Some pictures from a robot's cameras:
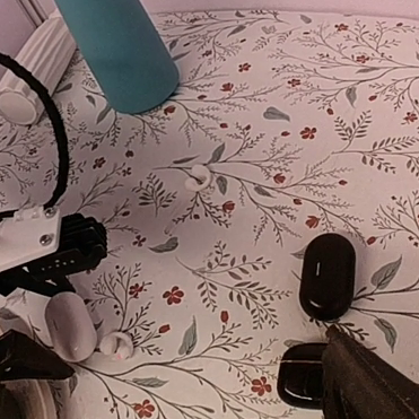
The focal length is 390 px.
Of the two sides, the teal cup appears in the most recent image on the left.
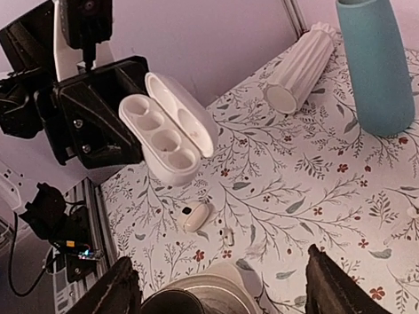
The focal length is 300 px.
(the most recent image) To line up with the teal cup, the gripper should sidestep right.
